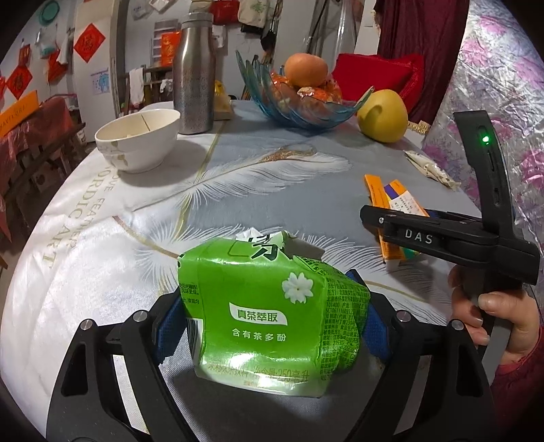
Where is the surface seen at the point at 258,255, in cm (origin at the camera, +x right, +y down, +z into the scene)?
(-0.5, 1.5, 8.5)

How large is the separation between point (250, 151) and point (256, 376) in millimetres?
260

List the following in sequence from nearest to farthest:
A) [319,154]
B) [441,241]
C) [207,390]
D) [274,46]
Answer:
[207,390] < [441,241] < [319,154] < [274,46]

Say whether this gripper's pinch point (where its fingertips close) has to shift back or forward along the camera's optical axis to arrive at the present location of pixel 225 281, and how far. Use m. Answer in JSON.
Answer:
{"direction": "back", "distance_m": 0.050}

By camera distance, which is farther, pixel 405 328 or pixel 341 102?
pixel 341 102

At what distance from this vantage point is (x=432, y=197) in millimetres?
282

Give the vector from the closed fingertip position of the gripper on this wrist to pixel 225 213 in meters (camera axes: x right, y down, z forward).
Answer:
(-0.041, -0.039, 0.051)

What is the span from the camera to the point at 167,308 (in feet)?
0.259

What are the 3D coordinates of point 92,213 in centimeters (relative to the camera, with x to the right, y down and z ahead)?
(-18.0, -0.5, 15.4)

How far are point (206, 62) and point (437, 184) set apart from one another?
0.473m

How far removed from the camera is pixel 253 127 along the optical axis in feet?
1.136

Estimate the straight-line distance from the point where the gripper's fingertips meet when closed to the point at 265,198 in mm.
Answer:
92

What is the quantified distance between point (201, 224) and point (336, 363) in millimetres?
141

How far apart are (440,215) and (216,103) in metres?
0.389

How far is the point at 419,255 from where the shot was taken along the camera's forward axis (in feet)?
0.578

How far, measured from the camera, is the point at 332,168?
0.277 metres

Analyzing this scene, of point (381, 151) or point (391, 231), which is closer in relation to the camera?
point (391, 231)

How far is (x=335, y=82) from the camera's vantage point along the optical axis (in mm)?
339

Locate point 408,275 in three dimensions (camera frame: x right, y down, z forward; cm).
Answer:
(12.4, 5.3, 15.6)

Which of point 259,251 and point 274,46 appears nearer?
point 259,251

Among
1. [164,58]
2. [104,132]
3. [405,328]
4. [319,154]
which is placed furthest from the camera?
[164,58]

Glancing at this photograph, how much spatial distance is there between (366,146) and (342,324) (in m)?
0.384

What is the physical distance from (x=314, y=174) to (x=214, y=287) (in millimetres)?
210

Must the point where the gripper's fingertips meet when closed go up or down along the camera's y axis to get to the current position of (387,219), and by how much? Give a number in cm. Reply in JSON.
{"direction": "up", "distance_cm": 3.3}

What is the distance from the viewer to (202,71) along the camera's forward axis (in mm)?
240

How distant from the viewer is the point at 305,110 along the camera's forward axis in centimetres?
32.8

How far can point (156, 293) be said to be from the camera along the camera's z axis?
0.385 feet
